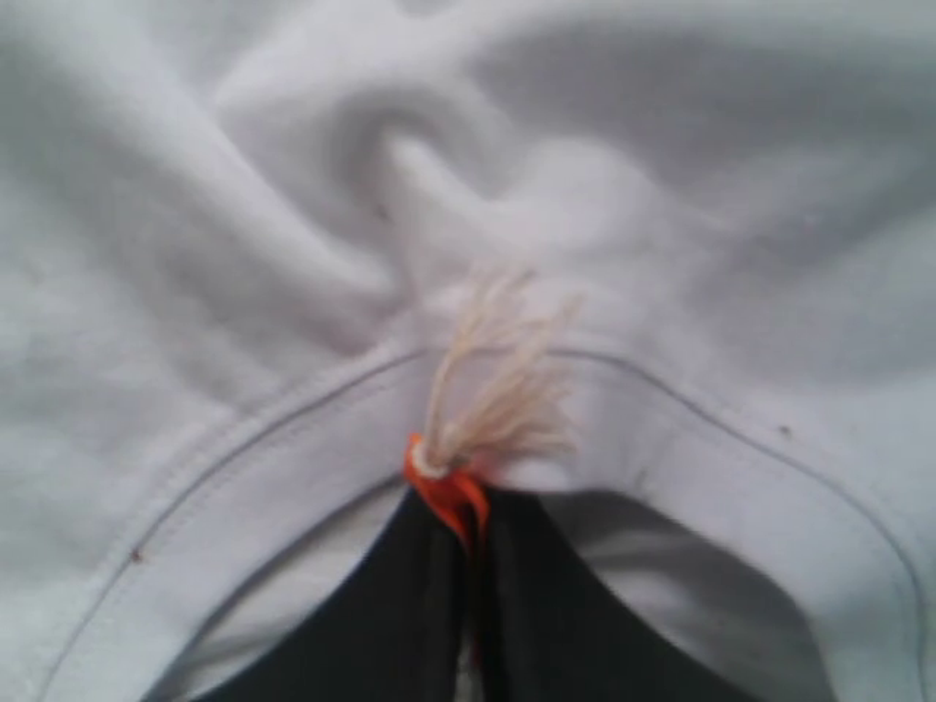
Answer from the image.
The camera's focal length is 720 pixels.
Assuming the lens faces south, is the ribbed collar @ column 293, row 470 east or west of the orange neck tag @ column 445, row 490? Answer in JSON.
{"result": "east"}
If this photo were mirrored horizontally, would the orange neck tag @ column 445, row 490 appear to the right or left of the ribbed collar @ column 293, row 470? Answer in JSON.
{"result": "left"}
